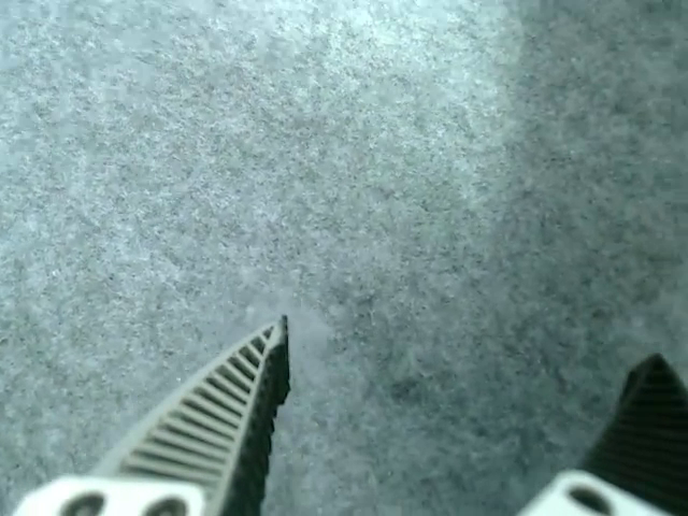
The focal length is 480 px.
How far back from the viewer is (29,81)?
189 millimetres

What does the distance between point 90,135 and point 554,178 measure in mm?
175

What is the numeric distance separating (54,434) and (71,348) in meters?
0.03

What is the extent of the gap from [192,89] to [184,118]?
0.47 inches

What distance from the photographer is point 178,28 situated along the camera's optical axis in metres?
0.19

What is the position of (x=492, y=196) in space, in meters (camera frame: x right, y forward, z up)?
(0.055, 0.179, 0.024)

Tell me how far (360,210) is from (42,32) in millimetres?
145

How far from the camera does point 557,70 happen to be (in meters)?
0.18

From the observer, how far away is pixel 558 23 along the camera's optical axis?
18.7cm

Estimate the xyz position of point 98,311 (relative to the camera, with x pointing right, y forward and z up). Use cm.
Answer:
(-8.9, 17.6, -1.8)

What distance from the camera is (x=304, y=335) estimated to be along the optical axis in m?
0.17

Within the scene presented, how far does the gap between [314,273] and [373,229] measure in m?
0.03

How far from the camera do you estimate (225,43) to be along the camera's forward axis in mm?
189

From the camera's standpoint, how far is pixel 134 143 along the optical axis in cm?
18.4

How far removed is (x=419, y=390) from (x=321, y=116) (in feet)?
0.35

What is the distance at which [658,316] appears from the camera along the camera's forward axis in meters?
0.17

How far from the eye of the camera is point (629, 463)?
81 millimetres

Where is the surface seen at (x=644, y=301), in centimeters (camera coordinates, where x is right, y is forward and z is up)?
(10.6, 17.2, -1.4)
